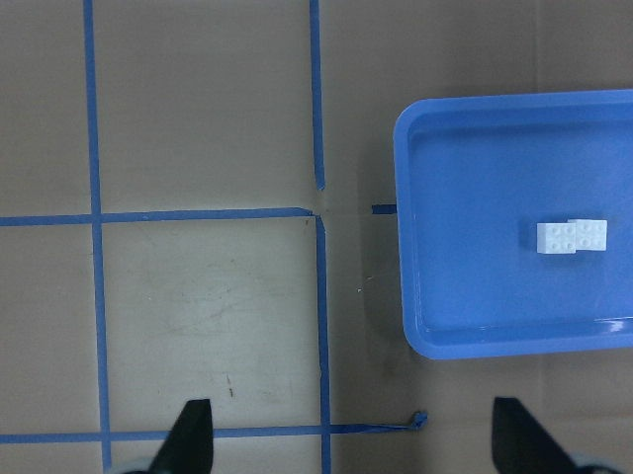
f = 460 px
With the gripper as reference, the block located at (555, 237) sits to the right.
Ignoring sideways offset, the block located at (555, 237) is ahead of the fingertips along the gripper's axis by 32.7 cm.
